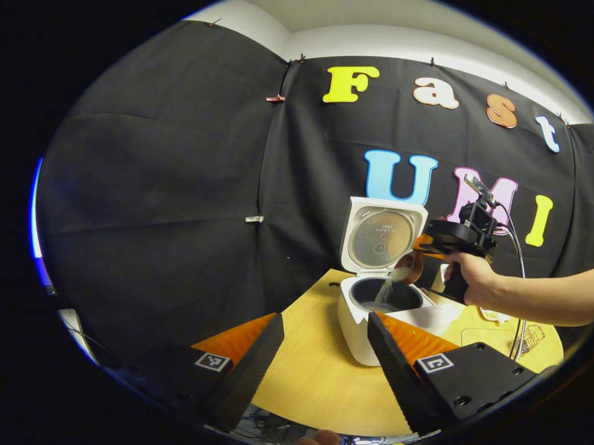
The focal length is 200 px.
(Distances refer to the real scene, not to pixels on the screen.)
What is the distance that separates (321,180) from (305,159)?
0.145 meters

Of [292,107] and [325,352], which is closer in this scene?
[325,352]

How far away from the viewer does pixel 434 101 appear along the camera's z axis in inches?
24.26

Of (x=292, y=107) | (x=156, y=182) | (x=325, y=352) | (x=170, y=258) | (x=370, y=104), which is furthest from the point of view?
(x=292, y=107)

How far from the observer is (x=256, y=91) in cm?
77.1

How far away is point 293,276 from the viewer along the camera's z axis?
1050mm

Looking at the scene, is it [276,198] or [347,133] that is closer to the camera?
[347,133]

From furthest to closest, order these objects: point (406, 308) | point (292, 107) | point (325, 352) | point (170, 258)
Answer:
point (292, 107), point (170, 258), point (406, 308), point (325, 352)

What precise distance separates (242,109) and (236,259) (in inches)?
31.67

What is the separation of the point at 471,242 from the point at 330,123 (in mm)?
880

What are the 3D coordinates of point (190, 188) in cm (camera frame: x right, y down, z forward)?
(-40.4, -14.5, 66.2)

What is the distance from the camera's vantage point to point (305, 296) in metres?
0.690

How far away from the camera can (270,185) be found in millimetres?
988

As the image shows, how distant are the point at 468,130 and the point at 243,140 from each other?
1.075 meters

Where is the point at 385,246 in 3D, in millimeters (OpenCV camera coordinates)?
(264, 84, 544)

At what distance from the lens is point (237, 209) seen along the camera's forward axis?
2.909 feet

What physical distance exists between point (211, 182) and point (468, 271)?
84.6 cm

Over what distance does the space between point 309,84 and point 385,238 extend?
99.5 centimetres

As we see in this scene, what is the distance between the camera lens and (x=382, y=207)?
0.466 m

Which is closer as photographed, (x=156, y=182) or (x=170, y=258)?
(x=156, y=182)

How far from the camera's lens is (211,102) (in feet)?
1.982

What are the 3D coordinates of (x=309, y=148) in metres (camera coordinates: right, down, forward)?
(0.049, -0.410, 0.896)

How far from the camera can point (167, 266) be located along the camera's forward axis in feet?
2.012
